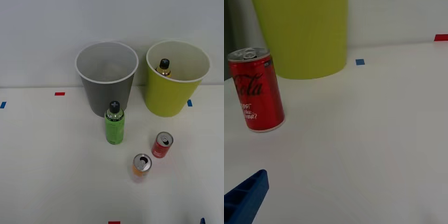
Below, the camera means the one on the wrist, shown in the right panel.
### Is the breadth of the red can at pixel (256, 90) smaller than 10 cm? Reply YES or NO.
YES.

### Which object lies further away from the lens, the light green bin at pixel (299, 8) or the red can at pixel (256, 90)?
light green bin

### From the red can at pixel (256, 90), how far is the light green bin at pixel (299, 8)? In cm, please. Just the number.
18.3

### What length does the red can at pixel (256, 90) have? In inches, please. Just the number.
4.4

